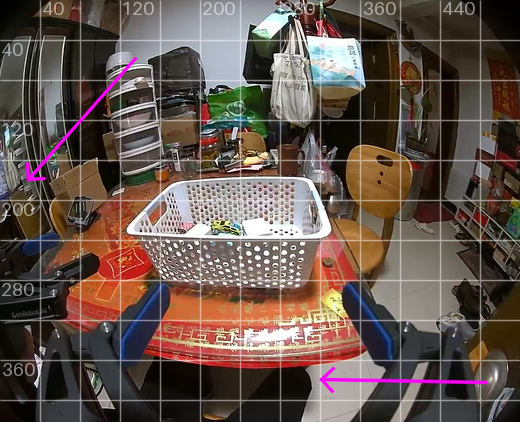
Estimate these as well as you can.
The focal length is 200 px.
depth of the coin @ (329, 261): 369 millimeters
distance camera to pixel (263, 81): 1052 millimeters
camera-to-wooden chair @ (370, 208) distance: 999 millimeters
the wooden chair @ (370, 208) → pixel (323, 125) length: 555 millimeters
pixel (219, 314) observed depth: 287 millimeters
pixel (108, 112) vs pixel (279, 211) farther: Pixel (108, 112)
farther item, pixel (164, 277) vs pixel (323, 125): Pixel (323, 125)
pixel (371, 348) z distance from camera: 67 millimeters
